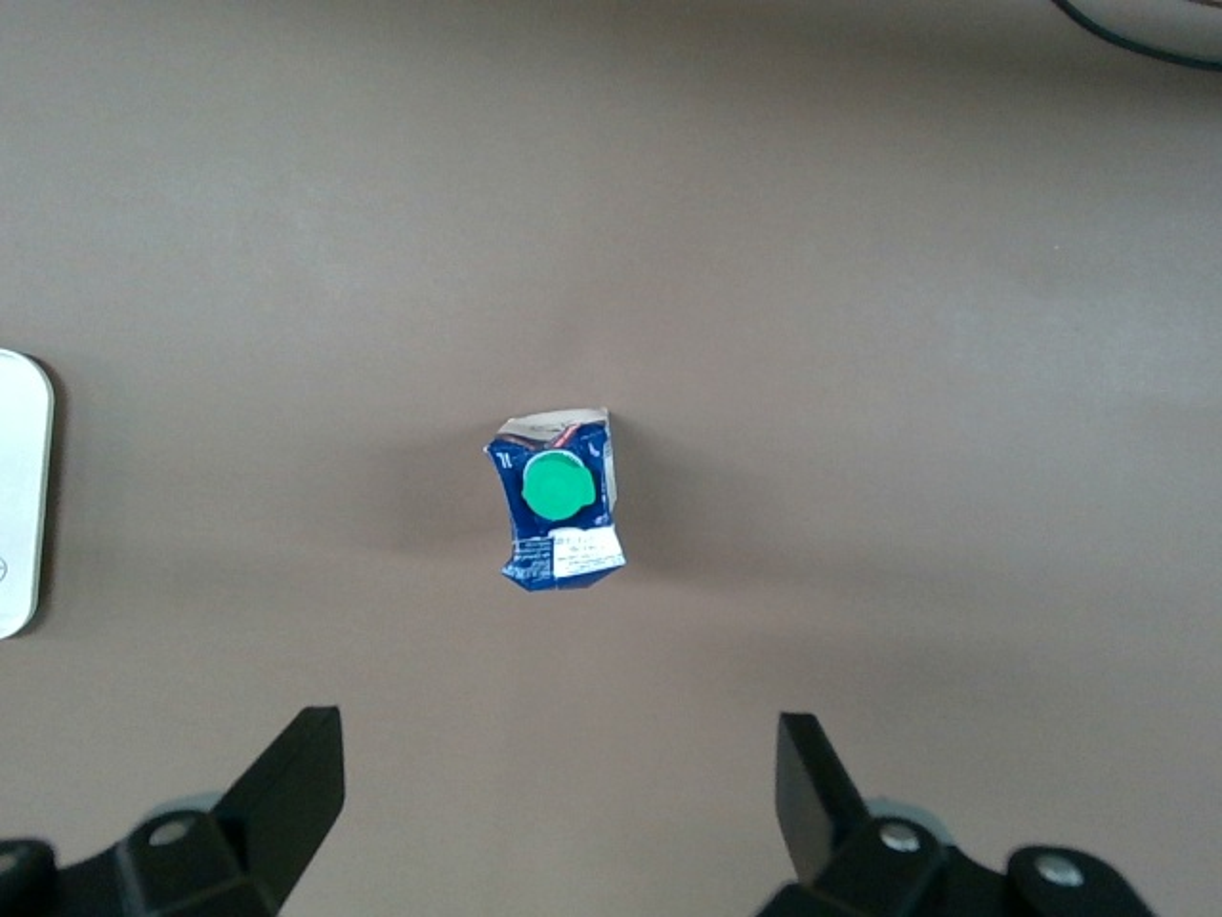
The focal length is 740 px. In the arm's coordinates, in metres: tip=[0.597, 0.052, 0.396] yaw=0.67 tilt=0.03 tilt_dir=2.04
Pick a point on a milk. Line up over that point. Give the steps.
Milk: at (556, 499)
Spot straight below the gripper: (587, 549)
Error right in the image ≈ -0.015 m
Error up in the image ≈ 0.025 m
Image right, in the arm's axes = (cos(yaw), sin(yaw)) = (cos(0.67), sin(0.67)) = (0.784, 0.621)
Image up, in the arm's axes = (-sin(yaw), cos(yaw)) = (-0.621, 0.784)
Move = error right × image right + error up × image up = -0.015 × (0.784, 0.621) + 0.025 × (-0.621, 0.784) = (-0.027, 0.010) m
New position = tip + move = (0.597, 0.052) + (-0.027, 0.010) = (0.570, 0.062) m
Length of the move = √((-0.027)² + 0.010²) = 0.029 m
Lined up already (within 0.02 m)? 0.029 ≥ 0.02, so no
